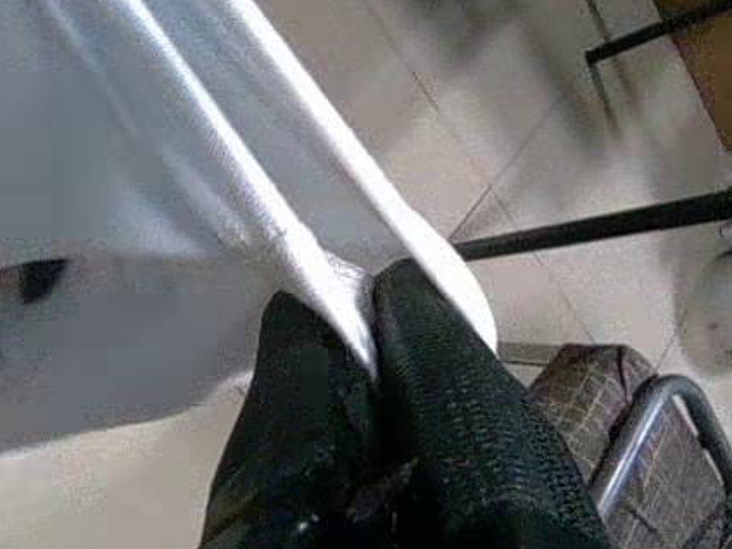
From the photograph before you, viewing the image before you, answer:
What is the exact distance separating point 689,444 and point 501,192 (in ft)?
1.739

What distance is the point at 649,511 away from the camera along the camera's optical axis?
2.259 ft

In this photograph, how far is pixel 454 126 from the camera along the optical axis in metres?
1.102

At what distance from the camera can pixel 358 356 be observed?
0.074 meters

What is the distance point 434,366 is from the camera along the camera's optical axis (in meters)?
0.067

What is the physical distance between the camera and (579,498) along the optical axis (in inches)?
2.43

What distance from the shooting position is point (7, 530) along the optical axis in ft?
2.363

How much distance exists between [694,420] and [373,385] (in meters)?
0.763

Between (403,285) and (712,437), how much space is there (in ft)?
2.557

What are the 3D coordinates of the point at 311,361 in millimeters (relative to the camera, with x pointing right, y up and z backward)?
(-6, -9, -71)

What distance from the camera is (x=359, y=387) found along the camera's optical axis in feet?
0.232

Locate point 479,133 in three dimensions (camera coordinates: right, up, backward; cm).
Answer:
(18.2, 22.7, -113.2)

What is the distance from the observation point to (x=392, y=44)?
104.1 cm

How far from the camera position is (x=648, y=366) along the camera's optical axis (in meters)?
0.724

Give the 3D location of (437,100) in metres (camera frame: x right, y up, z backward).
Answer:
(0.111, 0.270, -1.086)

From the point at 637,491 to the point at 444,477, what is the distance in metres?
0.692
